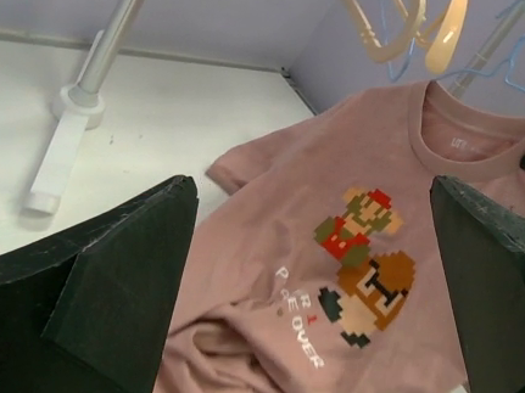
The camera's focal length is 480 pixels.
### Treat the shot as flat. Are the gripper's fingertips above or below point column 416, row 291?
above

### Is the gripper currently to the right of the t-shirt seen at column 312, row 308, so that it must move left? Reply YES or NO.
YES

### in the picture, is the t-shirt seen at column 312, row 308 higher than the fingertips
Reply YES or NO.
NO

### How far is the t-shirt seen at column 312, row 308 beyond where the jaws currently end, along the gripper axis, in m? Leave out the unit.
0.093

